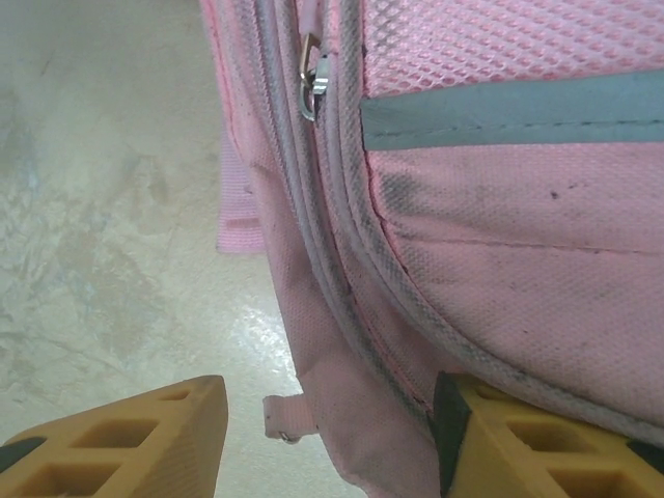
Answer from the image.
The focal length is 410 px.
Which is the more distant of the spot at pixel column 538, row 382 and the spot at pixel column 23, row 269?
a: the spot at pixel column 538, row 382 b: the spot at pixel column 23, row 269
b

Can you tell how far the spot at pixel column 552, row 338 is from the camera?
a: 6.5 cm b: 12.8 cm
a

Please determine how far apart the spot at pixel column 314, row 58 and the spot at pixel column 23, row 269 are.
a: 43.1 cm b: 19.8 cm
b

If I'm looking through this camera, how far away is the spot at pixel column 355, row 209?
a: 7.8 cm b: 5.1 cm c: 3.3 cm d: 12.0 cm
a

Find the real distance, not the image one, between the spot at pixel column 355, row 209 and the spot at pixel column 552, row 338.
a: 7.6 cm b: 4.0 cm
b

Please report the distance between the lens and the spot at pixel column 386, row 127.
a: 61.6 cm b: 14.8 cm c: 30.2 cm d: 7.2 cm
d

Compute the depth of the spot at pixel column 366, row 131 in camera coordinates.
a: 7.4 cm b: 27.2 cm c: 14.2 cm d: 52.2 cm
a

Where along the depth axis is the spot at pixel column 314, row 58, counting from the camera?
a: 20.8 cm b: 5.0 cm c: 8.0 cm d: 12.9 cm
c

